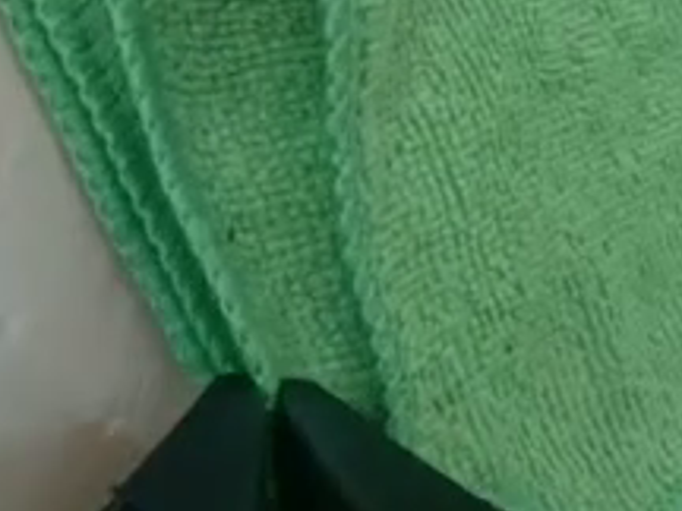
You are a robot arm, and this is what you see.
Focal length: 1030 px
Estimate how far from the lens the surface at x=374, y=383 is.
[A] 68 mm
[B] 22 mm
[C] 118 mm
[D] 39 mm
[C]
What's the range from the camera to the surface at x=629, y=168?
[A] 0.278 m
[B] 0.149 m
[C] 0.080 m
[B]
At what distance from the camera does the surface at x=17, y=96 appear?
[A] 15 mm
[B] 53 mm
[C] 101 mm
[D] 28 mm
[C]
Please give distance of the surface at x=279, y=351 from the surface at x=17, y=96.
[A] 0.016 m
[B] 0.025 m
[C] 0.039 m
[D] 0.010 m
[C]
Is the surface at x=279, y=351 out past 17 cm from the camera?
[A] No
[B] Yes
[A]
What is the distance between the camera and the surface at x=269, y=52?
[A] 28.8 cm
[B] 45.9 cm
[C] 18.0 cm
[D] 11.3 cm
[D]
